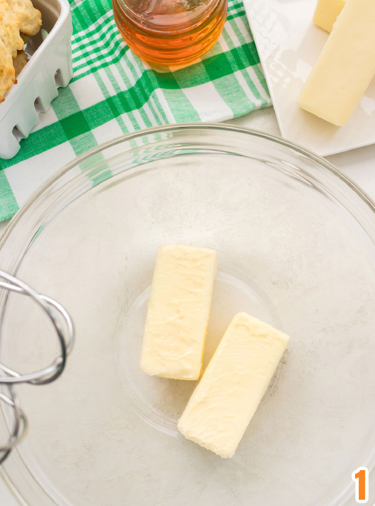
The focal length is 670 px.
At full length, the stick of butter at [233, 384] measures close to 86 millimetres.
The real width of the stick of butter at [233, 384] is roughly 39 millimetres.
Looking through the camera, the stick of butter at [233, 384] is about 421 millimetres away.
